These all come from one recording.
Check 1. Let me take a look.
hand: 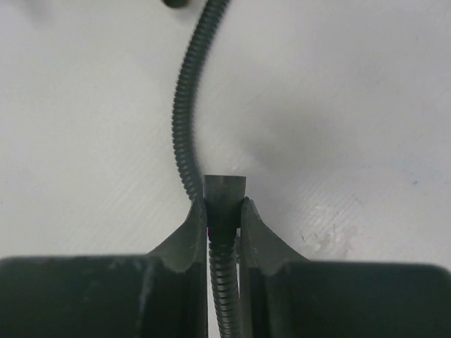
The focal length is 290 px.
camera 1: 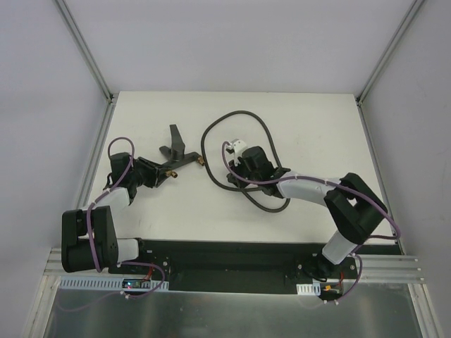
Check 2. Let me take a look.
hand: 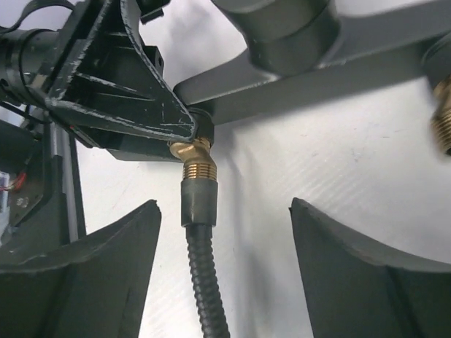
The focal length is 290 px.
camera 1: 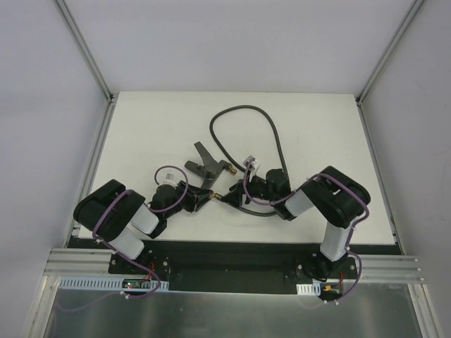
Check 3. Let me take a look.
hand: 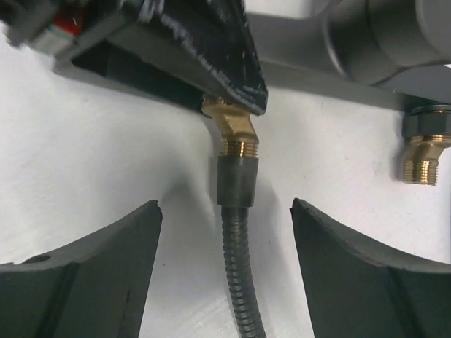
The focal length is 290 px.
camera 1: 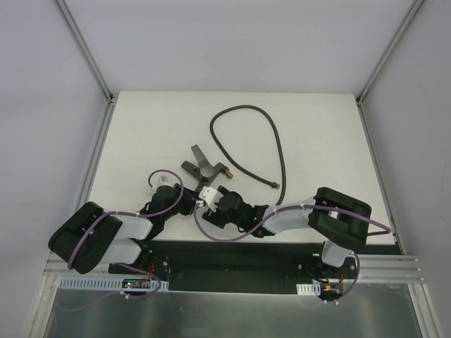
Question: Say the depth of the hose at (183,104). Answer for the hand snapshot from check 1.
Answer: Approximately 7.8 inches.

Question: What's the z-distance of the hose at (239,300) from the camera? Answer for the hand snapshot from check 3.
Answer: That's 6.0 inches.

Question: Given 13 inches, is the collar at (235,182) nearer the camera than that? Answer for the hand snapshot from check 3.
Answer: yes

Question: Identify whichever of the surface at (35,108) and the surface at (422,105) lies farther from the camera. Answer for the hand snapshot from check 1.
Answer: The surface at (35,108) lies farther out.

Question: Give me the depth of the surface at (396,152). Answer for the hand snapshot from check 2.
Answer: It's about 6.1 inches away.

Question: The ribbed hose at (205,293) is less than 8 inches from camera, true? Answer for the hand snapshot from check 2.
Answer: yes

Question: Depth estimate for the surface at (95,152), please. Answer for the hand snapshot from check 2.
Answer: The surface at (95,152) sits about 12.7 inches away.

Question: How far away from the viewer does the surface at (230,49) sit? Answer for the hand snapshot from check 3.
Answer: Looks like 4.3 inches.

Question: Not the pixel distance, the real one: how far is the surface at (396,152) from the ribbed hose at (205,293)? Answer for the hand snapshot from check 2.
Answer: 5.0 inches

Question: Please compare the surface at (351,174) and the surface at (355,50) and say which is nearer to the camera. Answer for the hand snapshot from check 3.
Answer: Looks like the surface at (355,50).

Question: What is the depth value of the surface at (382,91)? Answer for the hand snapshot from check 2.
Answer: The surface at (382,91) sits about 6.7 inches away.

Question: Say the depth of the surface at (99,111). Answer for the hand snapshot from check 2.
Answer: Roughly 6.7 inches.

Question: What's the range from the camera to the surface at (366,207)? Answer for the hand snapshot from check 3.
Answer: That's 7.8 inches.

